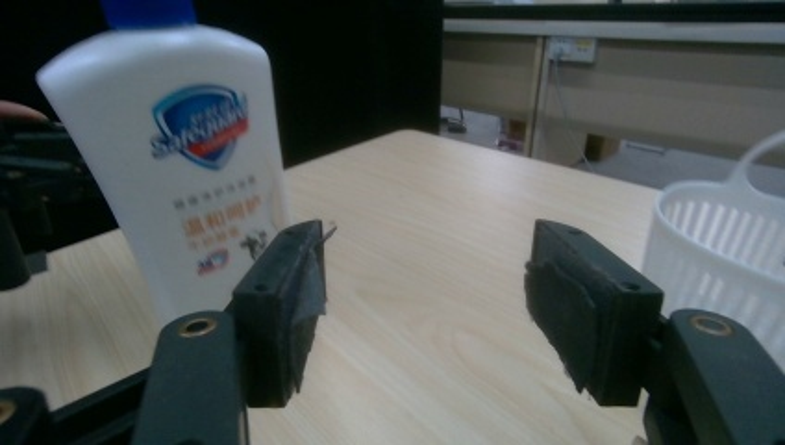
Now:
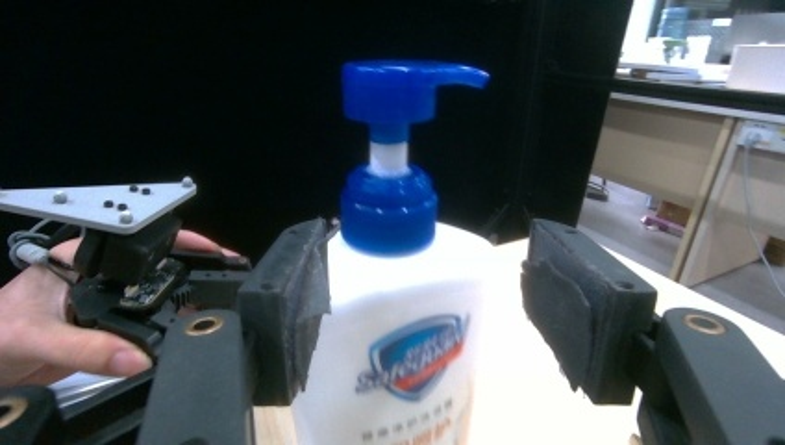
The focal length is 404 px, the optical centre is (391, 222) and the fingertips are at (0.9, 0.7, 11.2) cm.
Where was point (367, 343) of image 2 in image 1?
[148, 104]
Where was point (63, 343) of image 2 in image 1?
out of view
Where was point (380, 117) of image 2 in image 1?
out of view
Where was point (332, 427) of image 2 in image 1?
[142, 193]
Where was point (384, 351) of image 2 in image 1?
[167, 114]
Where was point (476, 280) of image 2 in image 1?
[240, 59]
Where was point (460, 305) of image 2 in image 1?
[229, 79]
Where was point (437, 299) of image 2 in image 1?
[205, 69]
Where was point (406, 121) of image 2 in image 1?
out of view
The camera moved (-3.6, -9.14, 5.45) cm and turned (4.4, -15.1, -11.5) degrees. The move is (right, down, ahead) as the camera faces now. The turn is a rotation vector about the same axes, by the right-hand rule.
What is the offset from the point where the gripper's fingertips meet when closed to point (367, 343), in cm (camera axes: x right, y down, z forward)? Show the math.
Same point in image 1: (148, 104)
Lens distortion: small
Without the rotation = (148, 104) rotated by (-4.4, 15.1, 11.5) degrees = (300, 117)
Disparity in y = 117 - 343 = -226 px
Pixels from centre = 117 - 222 = -105 px
Depth = (focal length · move down - pixels from centre · move ahead) / disparity = (404 · (-9.14) - (-105) · 5.45) / (-226) = (-3692.56 - (-572.25)) / (-226) = -3120.31 / (-226) = 13.8 cm
Right of the camera = (x - centre x) · depth / focal length = (367 - 391) · 13.8 / 404 = -0.8 cm
Down from the camera = (y - centre y) · depth / focal length = (343 - 222) · 13.8 / 404 = 4.1 cm
From the fingertips = (right, down, depth) - fingertips = (-0.8, 4.1, 13.8) - (0.9, 0.7, 11.2) = (-1.7, 3.4, 2.6) cm
Between the fingers? no
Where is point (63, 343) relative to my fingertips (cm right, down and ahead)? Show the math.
Same point in image 1: out of view, so can't triangulate
Estimated depth ≈ 20.4 cm
Right of the camera ≈ -16.8 cm
Down from the camera ≈ 6.2 cm
From the fingertips = (right, down, depth) - fingertips = (-16.8, 6.2, 20.4) - (0.9, 0.7, 11.2) = (-17.7, 5.5, 9.2) cm
Between the fingers? no
